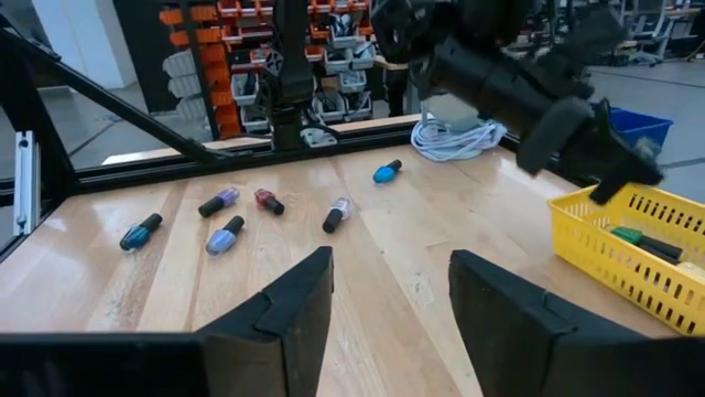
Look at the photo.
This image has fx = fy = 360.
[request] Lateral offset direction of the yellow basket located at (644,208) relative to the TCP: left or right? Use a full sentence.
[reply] With respect to the fingers, the yellow basket located at (644,208) is located on the right.
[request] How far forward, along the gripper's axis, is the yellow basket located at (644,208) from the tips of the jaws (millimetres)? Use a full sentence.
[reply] Along the gripper's pointing direction, the yellow basket located at (644,208) lies ahead of the fingertips by 237 mm.
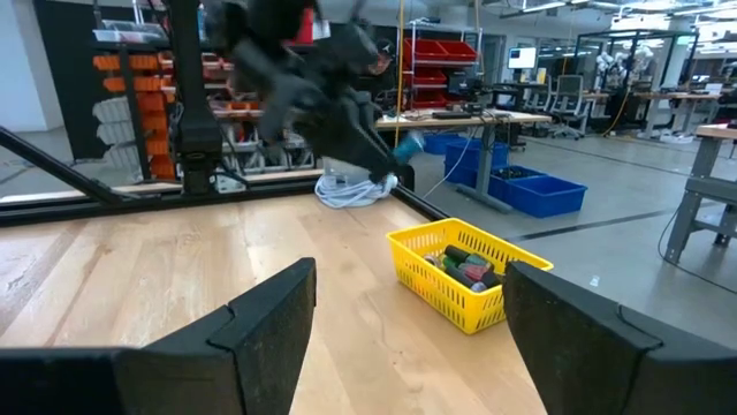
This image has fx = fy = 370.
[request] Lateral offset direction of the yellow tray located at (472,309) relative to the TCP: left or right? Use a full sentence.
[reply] With respect to the fingers, the yellow tray located at (472,309) is located on the right.
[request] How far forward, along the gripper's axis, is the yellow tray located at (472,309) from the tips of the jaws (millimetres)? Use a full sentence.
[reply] Along the gripper's pointing direction, the yellow tray located at (472,309) lies ahead of the fingertips by 193 mm.
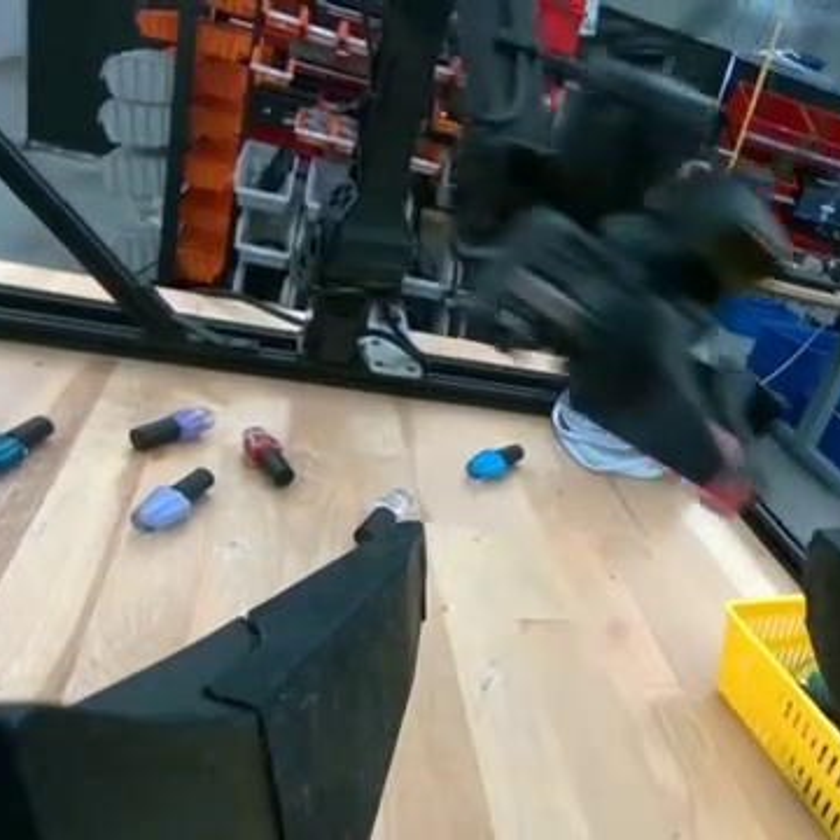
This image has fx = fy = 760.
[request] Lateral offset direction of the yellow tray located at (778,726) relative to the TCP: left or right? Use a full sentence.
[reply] With respect to the fingers, the yellow tray located at (778,726) is located on the right.
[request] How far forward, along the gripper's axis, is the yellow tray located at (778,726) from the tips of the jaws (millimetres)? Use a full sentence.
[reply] Along the gripper's pointing direction, the yellow tray located at (778,726) lies ahead of the fingertips by 227 mm.
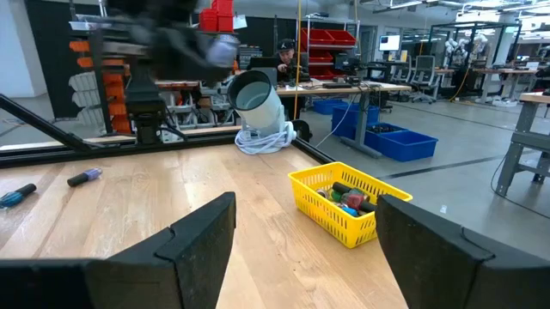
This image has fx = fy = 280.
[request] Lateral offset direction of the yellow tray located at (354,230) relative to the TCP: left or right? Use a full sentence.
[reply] With respect to the fingers, the yellow tray located at (354,230) is located on the right.
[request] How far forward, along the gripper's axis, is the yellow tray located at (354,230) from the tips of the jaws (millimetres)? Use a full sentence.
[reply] Along the gripper's pointing direction, the yellow tray located at (354,230) lies ahead of the fingertips by 192 mm.
